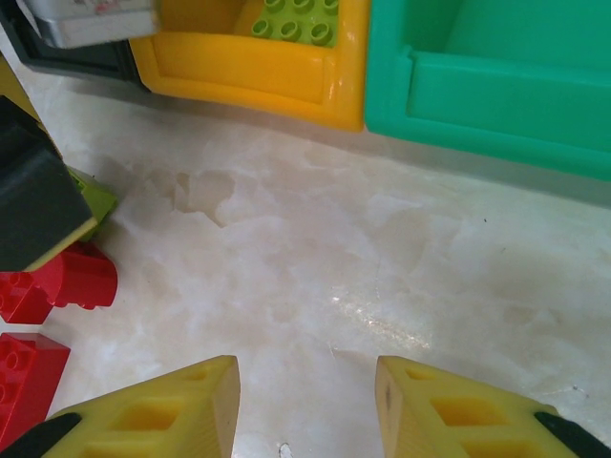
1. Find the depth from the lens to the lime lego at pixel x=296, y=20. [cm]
Roughly 17.1 cm.
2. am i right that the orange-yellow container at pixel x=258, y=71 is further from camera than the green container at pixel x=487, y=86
Yes.
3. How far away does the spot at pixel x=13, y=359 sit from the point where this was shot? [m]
Roughly 0.188 m.
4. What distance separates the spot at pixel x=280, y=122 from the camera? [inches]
Roughly 7.5 in.
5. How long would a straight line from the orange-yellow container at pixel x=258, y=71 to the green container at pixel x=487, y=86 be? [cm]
Roughly 8.3 cm.
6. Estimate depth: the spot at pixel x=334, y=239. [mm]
Roughly 163 mm.
